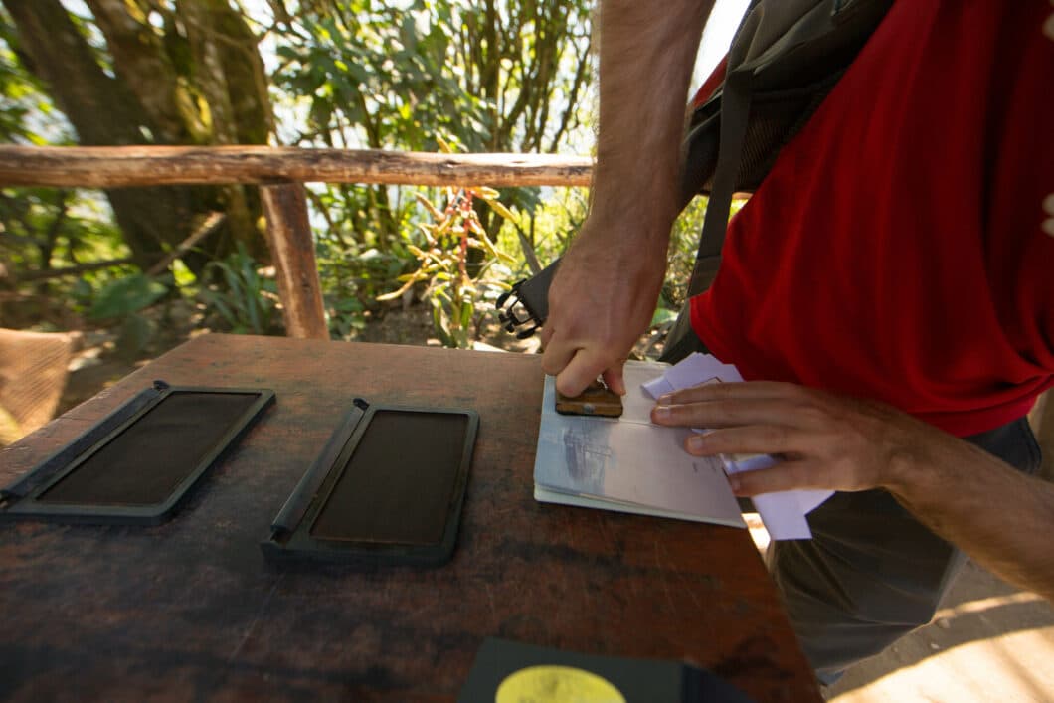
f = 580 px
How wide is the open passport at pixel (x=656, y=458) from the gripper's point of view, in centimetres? I'd say 10.6 centimetres.
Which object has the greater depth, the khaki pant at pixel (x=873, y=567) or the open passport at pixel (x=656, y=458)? The khaki pant is further away.
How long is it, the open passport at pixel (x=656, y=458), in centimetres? Estimated 18.9 centimetres.
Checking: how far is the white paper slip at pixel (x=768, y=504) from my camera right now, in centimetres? Depth: 37.0 centimetres.
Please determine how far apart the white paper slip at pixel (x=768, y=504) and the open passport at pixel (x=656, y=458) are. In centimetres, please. roughly 7.4 centimetres
